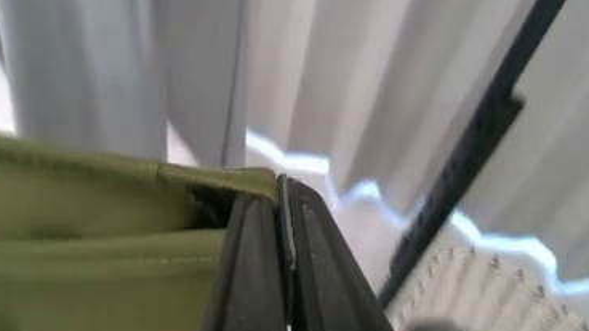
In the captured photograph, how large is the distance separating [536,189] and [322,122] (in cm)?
52.7

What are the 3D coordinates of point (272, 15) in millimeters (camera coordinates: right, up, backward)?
(-56, 348, -1231)

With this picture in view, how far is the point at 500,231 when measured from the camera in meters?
1.384

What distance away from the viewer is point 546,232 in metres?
1.356

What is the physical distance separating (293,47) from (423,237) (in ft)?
2.404

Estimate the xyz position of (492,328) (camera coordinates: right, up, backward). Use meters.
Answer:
(0.294, -0.246, -0.799)

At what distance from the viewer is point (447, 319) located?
83.3 cm

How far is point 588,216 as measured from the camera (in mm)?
1263

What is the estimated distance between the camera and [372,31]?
1.164 m

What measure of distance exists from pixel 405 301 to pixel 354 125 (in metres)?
0.668

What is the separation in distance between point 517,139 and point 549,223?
26.9 centimetres

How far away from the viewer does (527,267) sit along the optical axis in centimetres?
137.4

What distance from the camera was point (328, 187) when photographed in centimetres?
141.7

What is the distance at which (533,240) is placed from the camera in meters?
1.386

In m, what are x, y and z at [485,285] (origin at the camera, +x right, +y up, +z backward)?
(0.276, -0.176, -0.782)

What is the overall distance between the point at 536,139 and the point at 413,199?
1.019 ft

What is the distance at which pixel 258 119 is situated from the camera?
142.5 centimetres

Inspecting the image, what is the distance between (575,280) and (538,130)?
438 millimetres
